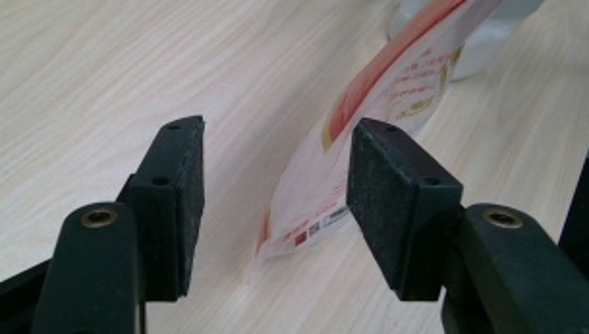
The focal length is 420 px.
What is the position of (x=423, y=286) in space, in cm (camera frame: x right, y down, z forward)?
(2.6, 2.4, 9.0)

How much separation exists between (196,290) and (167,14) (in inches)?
8.58

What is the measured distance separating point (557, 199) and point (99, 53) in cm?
34.1

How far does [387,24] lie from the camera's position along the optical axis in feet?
1.223

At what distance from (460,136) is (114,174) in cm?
24.5

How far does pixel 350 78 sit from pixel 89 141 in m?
0.196

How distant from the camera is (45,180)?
0.765 feet

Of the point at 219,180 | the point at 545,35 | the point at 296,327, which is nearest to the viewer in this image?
the point at 296,327

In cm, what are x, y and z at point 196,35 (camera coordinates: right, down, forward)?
(-7.7, -10.2, 31.7)

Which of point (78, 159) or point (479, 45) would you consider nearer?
point (78, 159)

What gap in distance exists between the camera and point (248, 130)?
284 millimetres

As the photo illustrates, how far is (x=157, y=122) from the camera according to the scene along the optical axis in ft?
0.885

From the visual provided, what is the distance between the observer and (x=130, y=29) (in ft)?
1.001

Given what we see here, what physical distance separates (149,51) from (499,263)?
28.9 cm

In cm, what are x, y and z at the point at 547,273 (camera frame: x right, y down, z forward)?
(3.7, 1.6, 6.6)

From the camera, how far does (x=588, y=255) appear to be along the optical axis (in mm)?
375

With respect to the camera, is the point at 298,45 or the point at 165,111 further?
the point at 298,45

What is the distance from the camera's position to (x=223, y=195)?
0.837 ft

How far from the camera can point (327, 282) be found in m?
0.243

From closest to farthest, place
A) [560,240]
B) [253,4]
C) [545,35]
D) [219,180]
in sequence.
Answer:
[219,180]
[253,4]
[560,240]
[545,35]

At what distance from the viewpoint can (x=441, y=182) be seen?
82mm

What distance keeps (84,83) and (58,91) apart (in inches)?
0.67
